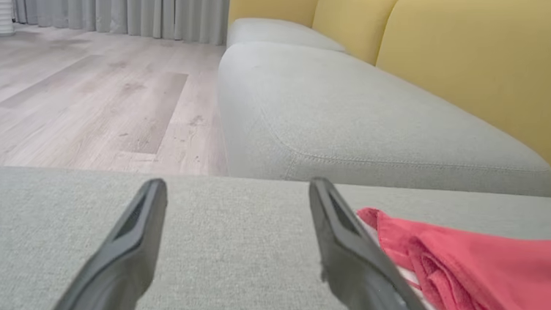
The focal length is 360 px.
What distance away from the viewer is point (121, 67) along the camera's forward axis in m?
2.202

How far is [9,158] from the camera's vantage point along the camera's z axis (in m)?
1.011

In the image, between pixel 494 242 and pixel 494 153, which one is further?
pixel 494 153

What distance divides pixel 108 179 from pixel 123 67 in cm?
210.7

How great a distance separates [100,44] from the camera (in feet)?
9.055

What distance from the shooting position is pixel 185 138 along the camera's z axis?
135.8cm

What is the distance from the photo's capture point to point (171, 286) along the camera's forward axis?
221 millimetres

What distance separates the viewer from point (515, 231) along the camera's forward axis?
35.9cm

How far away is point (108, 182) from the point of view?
343 mm

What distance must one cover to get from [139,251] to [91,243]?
0.674 feet

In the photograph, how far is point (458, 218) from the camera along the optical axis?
14.51 inches

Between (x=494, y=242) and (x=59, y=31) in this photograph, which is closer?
(x=494, y=242)

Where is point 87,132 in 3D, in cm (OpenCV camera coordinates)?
(-69.9, -8.6, 126.3)

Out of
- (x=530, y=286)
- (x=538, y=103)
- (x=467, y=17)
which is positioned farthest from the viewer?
(x=467, y=17)

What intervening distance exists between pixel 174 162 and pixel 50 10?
3029 mm

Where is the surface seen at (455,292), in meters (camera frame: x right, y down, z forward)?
(0.107, 0.082, 0.223)

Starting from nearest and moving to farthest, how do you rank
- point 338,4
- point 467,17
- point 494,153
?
point 494,153
point 467,17
point 338,4

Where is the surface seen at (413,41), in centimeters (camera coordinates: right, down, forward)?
(49.3, -41.0, 135.1)

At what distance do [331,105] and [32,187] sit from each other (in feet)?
1.816

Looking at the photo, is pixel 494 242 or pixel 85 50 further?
pixel 85 50

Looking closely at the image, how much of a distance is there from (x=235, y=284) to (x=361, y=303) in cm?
17.0

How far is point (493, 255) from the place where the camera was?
0.242 metres

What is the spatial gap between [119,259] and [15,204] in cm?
28.3
